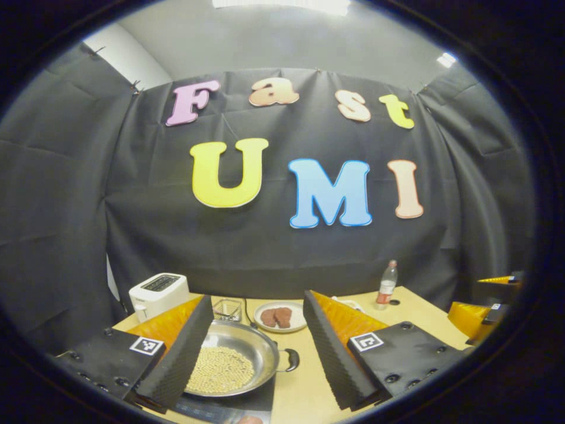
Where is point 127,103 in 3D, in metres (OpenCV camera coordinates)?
(-1.027, -0.886, 0.754)

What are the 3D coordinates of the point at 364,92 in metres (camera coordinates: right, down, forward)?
(0.556, -0.842, 0.874)

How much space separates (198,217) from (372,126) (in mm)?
1014

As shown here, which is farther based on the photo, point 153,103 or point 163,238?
point 153,103

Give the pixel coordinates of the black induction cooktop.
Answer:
[257, 403]

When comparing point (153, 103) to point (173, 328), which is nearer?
point (173, 328)

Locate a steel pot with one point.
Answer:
(255, 348)

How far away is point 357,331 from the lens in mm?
79

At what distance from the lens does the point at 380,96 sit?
2.857ft

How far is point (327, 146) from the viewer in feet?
2.65

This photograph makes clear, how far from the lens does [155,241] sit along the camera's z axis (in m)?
0.72

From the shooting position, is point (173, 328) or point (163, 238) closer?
point (173, 328)

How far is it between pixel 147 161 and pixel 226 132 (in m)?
0.44

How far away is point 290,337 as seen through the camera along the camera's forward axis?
19.30 inches

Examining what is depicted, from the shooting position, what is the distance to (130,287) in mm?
693

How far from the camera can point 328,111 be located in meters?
0.84

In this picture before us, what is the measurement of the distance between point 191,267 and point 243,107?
94.5 centimetres

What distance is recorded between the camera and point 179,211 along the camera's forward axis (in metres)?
0.74

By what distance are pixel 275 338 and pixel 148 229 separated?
0.76 m
